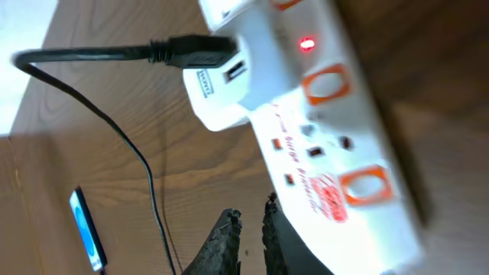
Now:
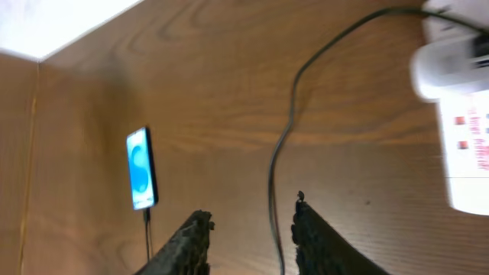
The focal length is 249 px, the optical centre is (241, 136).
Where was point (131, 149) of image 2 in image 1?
[74, 210]
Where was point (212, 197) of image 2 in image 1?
[135, 253]
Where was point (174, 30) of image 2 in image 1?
[63, 80]
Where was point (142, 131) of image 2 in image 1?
[74, 192]
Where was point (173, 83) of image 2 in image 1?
[79, 137]
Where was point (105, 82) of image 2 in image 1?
[44, 146]
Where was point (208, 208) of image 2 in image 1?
[136, 264]
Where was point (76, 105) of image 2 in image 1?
[37, 171]
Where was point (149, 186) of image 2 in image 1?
[94, 249]
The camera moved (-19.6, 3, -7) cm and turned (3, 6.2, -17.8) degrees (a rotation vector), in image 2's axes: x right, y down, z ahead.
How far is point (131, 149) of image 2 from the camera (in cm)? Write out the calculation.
Match in image 1: (74, 210)
Lens distortion: small
Corrected for the turn = (74, 210) rotated by (-3, -6.2, 17.8) degrees = (11, 166)
Parallax in x = 11 − 131 = -120 px
Pixels from centre = 11 − 241 = -230 px
Depth = (focal length × move right − pixels from centre × move ahead) ÷ parallax = (249 × (-19.6) − (-230) × (-7)) ÷ (-120) = (-4880.4 − 1610) ÷ (-120) = -6490.4 ÷ (-120) = 54.1 cm
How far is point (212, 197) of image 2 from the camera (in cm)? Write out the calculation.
Match in image 1: (135, 253)
Lens distortion: small
Corrected for the turn = (135, 253) rotated by (-3, -6.2, 17.8) degrees = (62, 231)
Parallax in x = 62 − 212 = -150 px
Pixels from centre = 62 − 241 = -179 px
Depth = (focal length × move right − pixels from centre × move ahead) ÷ parallax = (249 × (-19.6) − (-179) × (-7)) ÷ (-150) = (-4880.4 − 1253) ÷ (-150) = -6133.4 ÷ (-150) = 40.9 cm
